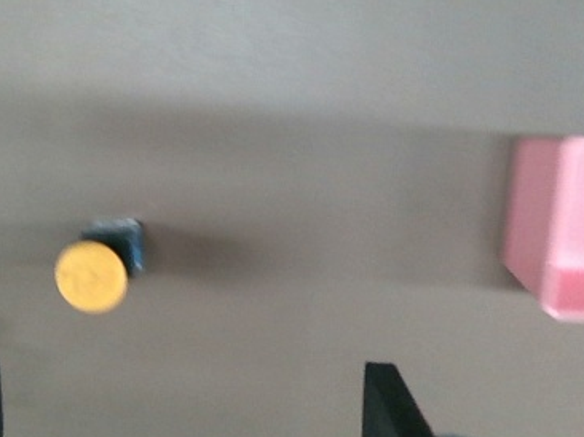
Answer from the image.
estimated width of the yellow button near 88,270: 3.8 cm
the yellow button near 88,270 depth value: 34.1 cm
